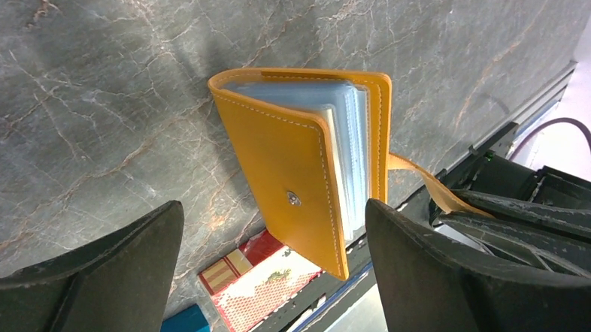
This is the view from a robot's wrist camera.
Query: The card holder near (306,116) is to the right of the end effector, true? True or false?
Result: True
